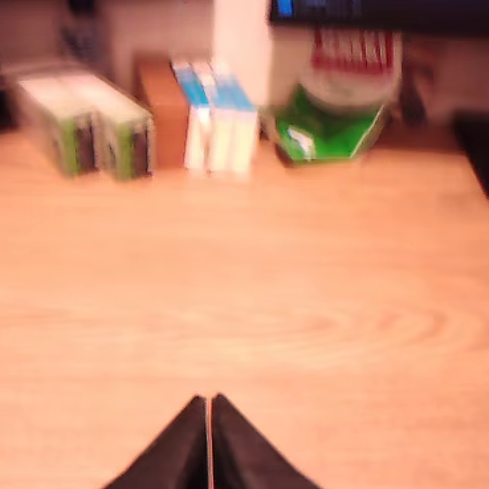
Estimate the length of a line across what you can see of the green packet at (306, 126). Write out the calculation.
Physical size ≈ 9.4 cm
Opposite edges: (269, 117), (371, 142)
Size in the image = √((371 − 269)² + (142 − 117)²) = 105 px
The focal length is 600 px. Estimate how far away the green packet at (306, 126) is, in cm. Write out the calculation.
Depth = focal length × physical size ÷ size in the image = 600 × 9.4 ÷ 105 = 53.7 cm
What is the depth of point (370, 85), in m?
0.522
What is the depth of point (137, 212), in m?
0.437
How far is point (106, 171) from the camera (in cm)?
48.8
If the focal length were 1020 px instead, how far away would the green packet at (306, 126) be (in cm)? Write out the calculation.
Depth = focal length × physical size ÷ size in the image = 1020 × 9.4 ÷ 105 = 91.3 cm
